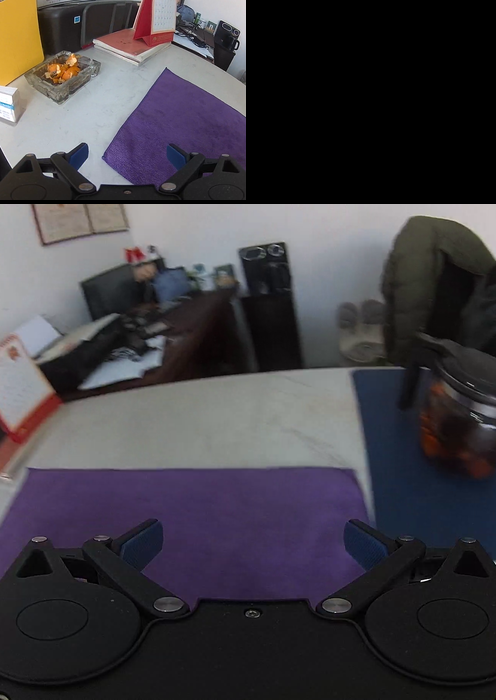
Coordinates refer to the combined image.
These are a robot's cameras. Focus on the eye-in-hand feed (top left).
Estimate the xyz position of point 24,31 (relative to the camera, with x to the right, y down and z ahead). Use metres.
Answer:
(-0.259, -0.184, 0.265)

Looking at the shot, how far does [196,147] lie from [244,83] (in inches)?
79.69

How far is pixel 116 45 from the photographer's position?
0.406 meters

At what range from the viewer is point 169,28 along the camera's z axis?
1.489ft

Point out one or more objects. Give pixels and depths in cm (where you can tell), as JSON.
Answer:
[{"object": "red-framed tent-shaped desk calendar", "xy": [158, 15], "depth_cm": 38.3}, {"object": "flat rectangular purple microfibre towel", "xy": [199, 119], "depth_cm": 26.9}, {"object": "square clear glass ashtray", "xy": [62, 77]}, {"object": "red cover", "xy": [130, 47], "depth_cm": 40.9}]

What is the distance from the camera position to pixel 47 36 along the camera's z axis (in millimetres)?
339

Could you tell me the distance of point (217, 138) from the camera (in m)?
0.236

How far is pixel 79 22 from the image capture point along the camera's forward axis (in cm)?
35.3

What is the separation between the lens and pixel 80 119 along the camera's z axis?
24.5 cm

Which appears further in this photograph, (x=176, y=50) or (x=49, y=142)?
(x=176, y=50)

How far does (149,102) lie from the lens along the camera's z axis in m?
0.289

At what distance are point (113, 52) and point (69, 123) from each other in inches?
10.71

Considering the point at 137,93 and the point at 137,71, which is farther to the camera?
the point at 137,71

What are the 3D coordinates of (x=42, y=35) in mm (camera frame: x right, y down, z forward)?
(-244, -200, 343)

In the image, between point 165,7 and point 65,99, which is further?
point 165,7

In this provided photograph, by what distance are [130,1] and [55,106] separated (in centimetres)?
48.8

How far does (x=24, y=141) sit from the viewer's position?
0.196 meters

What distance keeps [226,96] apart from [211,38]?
1.012 m
